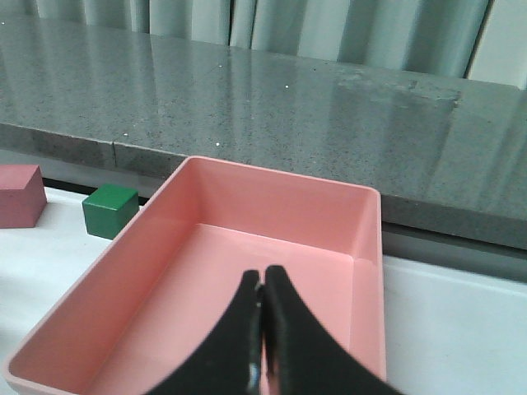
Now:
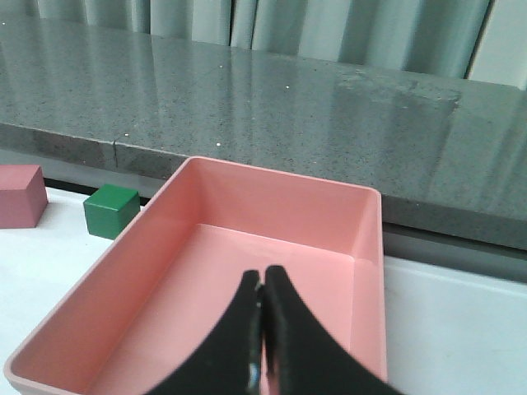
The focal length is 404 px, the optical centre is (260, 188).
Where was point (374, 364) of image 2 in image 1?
[373, 364]
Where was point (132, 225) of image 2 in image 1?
[130, 224]
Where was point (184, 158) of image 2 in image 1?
[183, 158]
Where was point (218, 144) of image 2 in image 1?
[217, 144]
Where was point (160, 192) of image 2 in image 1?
[159, 192]
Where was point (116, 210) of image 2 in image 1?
[115, 209]
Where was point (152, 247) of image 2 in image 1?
[151, 247]
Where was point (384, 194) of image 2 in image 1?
[383, 194]
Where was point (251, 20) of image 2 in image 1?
[250, 20]
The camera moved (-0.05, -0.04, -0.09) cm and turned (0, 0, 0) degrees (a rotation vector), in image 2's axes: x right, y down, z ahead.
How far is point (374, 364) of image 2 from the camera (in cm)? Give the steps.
Same point in image 1: (373, 364)
Lens distortion: small
Without the rotation = (373, 364) rotated by (0, 0, 0) degrees = (373, 364)
Disparity in x = 373 - 374 = -1 px, too small to triangulate
Depth by eye ≈ 30.3 cm
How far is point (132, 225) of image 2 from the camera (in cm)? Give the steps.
Same point in image 1: (130, 224)
Lens distortion: small
Without the rotation = (130, 224) rotated by (0, 0, 0) degrees = (130, 224)
Disparity in x = 130 - 132 = -2 px, too small to triangulate
Depth by eye ≈ 38.2 cm
